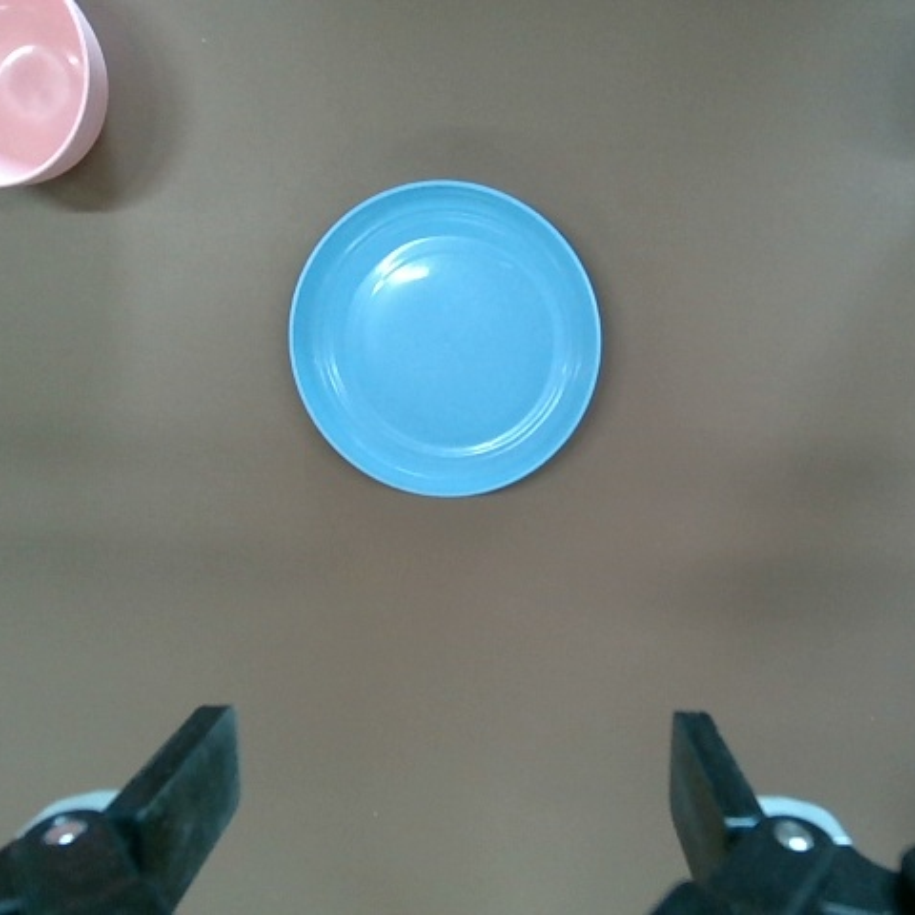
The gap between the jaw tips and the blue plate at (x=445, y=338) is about 35.2cm.
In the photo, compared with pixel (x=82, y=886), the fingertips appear higher.
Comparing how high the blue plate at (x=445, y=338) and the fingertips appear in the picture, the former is higher.
